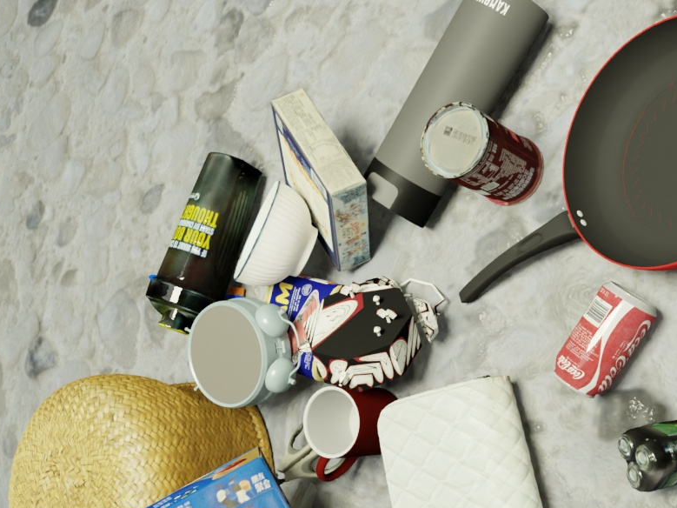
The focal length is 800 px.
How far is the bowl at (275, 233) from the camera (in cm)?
86.9
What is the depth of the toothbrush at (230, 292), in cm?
104.8
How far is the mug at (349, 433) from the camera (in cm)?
84.0
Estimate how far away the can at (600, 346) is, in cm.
70.8
